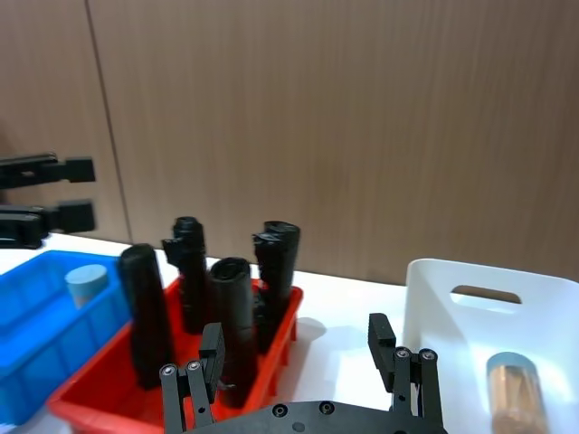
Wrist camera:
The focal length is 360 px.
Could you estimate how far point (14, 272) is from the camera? 0.502 meters from the camera.
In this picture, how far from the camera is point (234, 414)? Roughly 0.371 meters.
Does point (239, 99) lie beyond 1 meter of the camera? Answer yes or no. no
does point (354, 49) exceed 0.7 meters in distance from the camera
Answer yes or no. no
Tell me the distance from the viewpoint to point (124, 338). The camera is 0.379 meters from point (124, 338).
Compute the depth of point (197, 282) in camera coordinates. I'd say 0.457 meters.
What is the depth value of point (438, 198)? It's about 0.537 meters away.
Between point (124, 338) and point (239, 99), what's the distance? Straight line: 0.385 meters.
